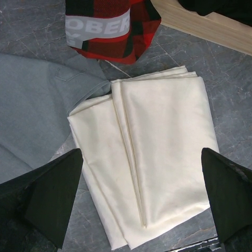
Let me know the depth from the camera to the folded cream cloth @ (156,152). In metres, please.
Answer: 0.320
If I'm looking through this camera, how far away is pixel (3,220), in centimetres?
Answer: 6.8
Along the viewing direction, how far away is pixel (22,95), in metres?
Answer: 0.308
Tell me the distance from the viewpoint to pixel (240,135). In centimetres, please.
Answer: 36.6
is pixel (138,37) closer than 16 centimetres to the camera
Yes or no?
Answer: No.
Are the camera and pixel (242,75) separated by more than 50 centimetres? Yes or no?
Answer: No.
